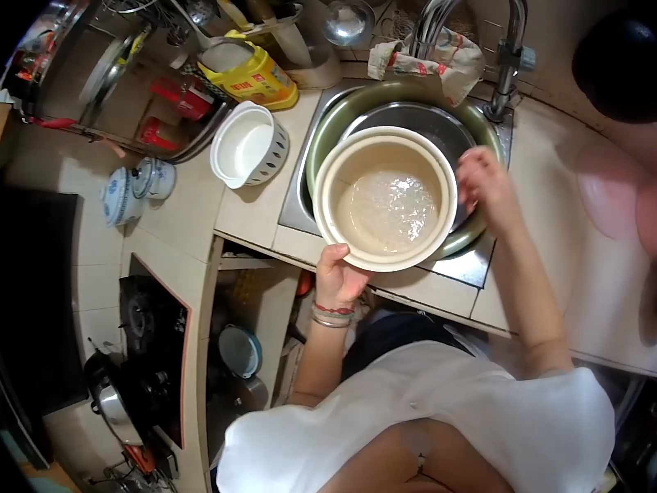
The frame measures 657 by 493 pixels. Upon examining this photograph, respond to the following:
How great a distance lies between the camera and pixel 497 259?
0.361m

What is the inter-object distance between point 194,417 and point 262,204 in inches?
30.39

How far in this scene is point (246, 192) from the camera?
562 millimetres

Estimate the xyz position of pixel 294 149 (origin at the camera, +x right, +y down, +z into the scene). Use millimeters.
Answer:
(-75, -210, 516)

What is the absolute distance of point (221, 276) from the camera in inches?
48.99

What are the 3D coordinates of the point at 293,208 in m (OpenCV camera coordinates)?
(-0.074, -0.079, 0.522)

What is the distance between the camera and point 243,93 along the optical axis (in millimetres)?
465

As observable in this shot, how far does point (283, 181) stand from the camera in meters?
0.523

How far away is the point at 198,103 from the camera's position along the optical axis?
1.879ft

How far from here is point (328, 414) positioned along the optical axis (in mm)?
217

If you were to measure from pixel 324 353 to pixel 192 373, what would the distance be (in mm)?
550

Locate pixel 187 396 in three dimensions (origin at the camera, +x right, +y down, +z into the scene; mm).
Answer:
(-486, 500, 640)

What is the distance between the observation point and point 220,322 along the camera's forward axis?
1317 millimetres

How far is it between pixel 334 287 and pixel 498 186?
0.244 metres

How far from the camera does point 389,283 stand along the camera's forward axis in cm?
43.3
